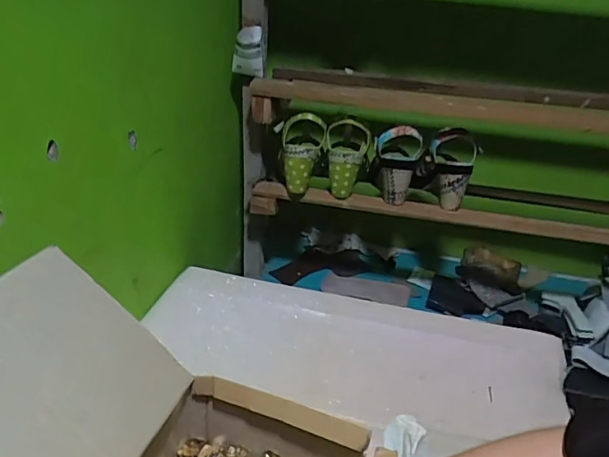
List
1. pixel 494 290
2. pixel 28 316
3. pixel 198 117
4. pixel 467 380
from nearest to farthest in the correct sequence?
1. pixel 28 316
2. pixel 467 380
3. pixel 198 117
4. pixel 494 290

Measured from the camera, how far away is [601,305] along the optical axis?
96.4 centimetres

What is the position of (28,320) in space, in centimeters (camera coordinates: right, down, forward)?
(-23.2, 7.8, 41.7)

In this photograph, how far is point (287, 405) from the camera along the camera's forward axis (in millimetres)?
479

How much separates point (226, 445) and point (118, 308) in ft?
0.617

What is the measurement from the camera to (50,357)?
418 millimetres

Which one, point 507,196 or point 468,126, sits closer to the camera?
point 468,126

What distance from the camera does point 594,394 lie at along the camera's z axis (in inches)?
32.78

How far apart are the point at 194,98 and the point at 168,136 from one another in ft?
0.295

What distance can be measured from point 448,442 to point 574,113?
60.6 cm

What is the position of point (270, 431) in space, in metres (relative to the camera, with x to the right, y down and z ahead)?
(-0.034, 0.204, 0.499)

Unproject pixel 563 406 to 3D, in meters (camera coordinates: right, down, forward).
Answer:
(0.347, 0.239, 0.667)

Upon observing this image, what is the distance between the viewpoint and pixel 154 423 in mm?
438

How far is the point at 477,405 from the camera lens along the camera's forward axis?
2.142 feet

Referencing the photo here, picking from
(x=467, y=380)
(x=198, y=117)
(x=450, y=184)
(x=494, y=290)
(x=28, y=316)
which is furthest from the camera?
(x=494, y=290)

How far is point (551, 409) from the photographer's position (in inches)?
26.13

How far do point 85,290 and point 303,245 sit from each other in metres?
0.786

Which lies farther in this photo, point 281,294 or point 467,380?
point 281,294

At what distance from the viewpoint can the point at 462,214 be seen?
0.869 meters

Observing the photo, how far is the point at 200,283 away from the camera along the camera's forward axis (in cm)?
81.0

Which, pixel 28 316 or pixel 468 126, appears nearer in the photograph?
pixel 28 316

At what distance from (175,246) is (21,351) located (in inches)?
25.78

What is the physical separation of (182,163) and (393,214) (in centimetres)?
42.7
